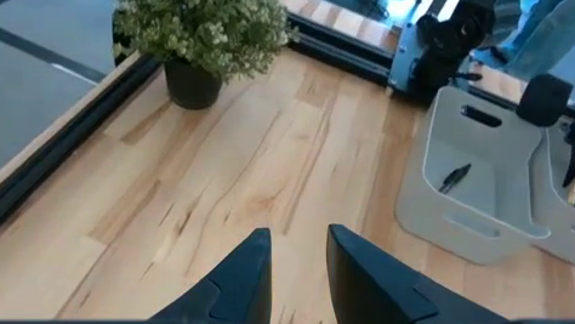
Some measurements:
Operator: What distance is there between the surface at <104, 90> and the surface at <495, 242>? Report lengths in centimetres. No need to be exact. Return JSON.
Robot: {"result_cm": 47}
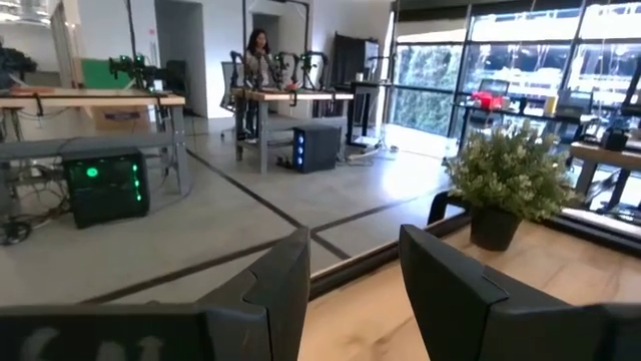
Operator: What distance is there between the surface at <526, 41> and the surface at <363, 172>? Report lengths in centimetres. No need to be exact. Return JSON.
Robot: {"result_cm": 283}
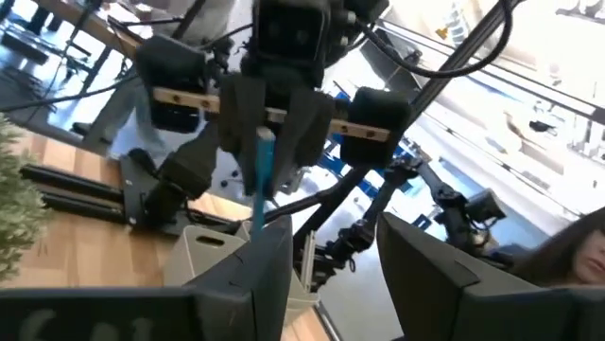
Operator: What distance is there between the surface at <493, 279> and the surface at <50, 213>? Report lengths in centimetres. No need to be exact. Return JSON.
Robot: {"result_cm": 56}
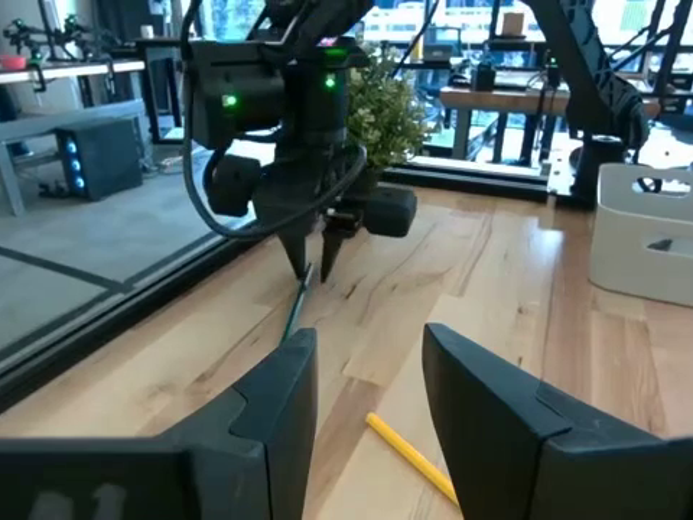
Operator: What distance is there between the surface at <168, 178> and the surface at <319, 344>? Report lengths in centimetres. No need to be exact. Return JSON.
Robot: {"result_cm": 401}
